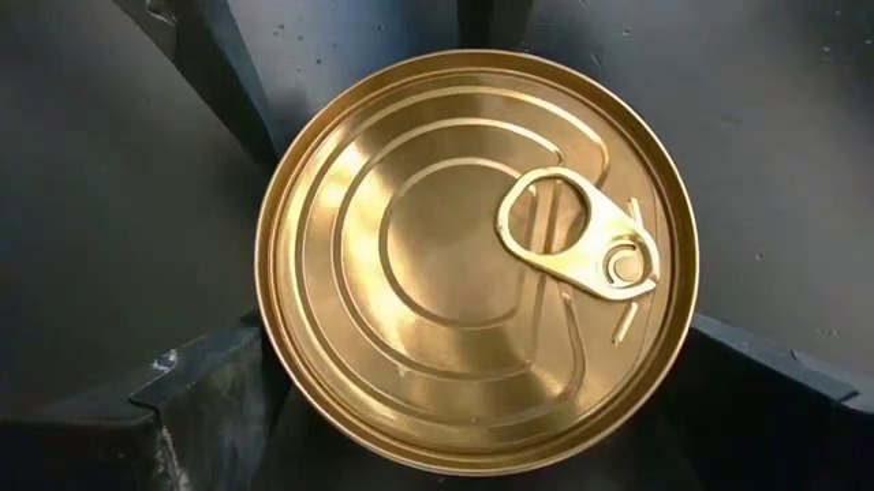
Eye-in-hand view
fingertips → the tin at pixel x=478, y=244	3.1 cm
